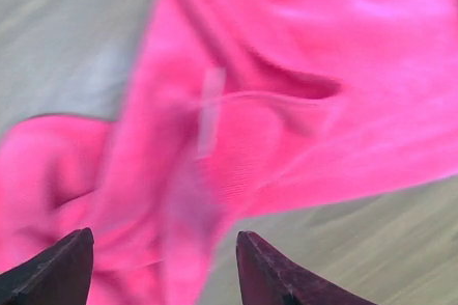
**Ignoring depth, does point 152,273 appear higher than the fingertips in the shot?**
No.

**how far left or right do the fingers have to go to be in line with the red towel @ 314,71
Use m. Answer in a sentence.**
With respect to the gripper tips, the lateral displacement of the red towel @ 314,71 is 0.080 meters to the right.

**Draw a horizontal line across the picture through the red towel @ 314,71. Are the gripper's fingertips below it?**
Yes.

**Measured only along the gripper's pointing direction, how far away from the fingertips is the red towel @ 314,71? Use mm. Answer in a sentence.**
The axial distance from the jaws to the red towel @ 314,71 is 111 millimeters.

